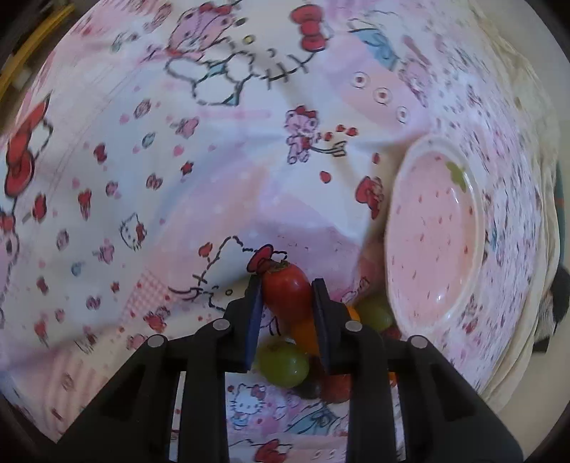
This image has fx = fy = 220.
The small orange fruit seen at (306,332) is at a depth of 11.9 cm.
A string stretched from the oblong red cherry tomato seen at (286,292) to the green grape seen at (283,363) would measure 5.1 cm.
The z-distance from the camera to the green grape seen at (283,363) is 11.6 cm.
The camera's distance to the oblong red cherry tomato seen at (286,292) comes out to 10.8 cm.
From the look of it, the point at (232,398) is 10.7 cm from the camera.
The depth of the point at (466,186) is 19.1 cm.
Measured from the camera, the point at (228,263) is 11.2 cm away.
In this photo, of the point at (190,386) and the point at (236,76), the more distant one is the point at (236,76).
